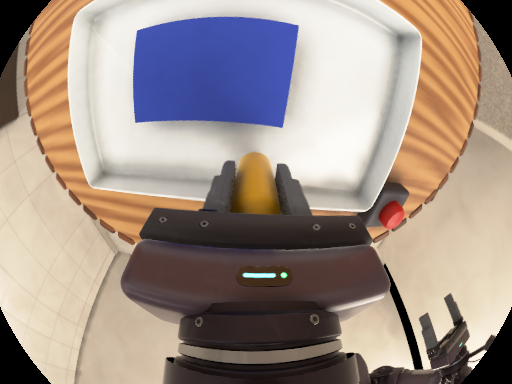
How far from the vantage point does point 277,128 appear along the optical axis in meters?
0.21

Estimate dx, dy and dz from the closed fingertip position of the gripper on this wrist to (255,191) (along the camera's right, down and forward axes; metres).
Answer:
(0.000, 0.020, -0.041)

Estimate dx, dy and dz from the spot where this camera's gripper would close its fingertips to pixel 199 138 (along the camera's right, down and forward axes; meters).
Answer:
(-0.075, -0.051, 0.047)

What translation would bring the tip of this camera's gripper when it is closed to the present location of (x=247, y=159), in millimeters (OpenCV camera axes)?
(-8, -13, 9)

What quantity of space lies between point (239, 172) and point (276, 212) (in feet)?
0.19

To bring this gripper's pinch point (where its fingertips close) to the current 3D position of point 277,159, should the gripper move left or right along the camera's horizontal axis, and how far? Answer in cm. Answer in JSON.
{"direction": "right", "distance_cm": 3.0}

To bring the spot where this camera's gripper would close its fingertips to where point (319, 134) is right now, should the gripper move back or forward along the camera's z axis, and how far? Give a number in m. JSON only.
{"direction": "forward", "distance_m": 0.047}

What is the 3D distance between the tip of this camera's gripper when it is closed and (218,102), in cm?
8.3

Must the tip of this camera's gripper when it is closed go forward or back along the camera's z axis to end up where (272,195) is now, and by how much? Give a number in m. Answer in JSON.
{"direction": "back", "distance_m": 0.037}

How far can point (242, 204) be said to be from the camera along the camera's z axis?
0.386 ft

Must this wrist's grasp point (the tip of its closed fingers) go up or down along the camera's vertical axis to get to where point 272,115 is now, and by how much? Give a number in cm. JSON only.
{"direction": "up", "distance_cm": 6.1}

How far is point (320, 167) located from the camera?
239 mm

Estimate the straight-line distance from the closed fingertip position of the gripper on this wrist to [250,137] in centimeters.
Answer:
7.1

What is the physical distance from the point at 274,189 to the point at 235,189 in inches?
1.26

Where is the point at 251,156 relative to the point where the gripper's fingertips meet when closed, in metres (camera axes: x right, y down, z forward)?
(-0.004, -0.017, 0.013)

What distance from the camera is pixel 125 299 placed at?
46.77 inches

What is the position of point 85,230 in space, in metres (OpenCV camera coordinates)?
(-1.808, 0.408, 1.104)

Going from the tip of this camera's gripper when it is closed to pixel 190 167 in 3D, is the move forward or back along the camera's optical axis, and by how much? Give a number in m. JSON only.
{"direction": "forward", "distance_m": 0.071}

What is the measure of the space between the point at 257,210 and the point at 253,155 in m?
0.08

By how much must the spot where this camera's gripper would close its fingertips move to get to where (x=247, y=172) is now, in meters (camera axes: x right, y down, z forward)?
(-0.007, 0.003, -0.015)
